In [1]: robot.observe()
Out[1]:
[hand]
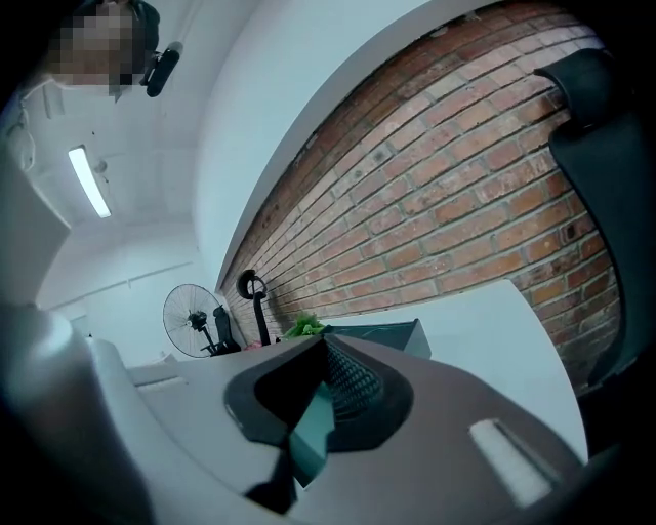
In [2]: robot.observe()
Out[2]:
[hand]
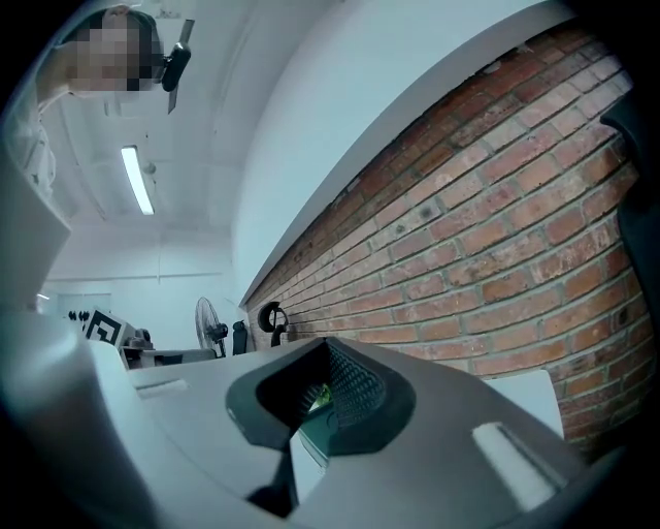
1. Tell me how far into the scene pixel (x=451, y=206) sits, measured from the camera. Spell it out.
three hundred nine millimetres
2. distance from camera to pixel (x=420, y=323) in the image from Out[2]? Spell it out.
three hundred seventy-six millimetres
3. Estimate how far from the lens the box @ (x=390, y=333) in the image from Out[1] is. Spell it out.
two hundred forty millimetres
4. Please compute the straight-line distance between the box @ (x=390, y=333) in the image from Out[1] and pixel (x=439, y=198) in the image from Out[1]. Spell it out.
three hundred forty-four millimetres
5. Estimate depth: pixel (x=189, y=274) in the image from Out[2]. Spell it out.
two thousand two hundred eleven millimetres
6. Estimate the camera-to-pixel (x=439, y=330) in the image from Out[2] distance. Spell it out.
three hundred thirty-four millimetres
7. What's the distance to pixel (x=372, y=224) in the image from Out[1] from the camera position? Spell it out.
four hundred sixty-six millimetres
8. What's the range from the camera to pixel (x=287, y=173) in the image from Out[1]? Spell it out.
six hundred forty-eight millimetres
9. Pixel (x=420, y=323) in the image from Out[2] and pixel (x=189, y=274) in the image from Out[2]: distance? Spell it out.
three thousand three hundred fifteen millimetres
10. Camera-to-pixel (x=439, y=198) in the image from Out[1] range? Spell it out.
three hundred thirty millimetres
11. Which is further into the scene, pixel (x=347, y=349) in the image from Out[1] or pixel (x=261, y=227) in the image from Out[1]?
pixel (x=261, y=227) in the image from Out[1]
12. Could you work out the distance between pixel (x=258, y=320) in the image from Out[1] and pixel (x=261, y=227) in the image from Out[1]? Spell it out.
five hundred fifty-one millimetres
